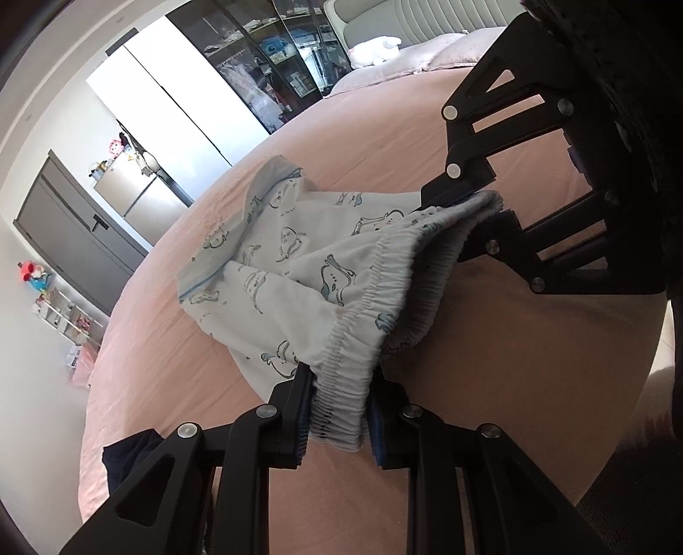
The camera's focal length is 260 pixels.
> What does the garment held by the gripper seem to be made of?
Soft woven fabric
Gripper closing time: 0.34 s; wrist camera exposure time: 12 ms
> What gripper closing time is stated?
The stated gripper closing time is 0.34 s.
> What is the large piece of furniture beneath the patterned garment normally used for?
It is normally used for sleeping or resting.
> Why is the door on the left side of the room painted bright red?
The door on the left is not bright red; it is grey.
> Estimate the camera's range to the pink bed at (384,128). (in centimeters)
From the viewpoint of this photo, the pink bed at (384,128) is 34.9 cm away.
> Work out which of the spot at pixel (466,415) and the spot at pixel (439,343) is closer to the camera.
For the spot at pixel (466,415) versus the spot at pixel (439,343), closer to the camera is the spot at pixel (466,415).
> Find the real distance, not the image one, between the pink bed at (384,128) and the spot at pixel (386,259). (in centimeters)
A string stretched from the pink bed at (384,128) to the spot at pixel (386,259) would measure 35.7 cm.
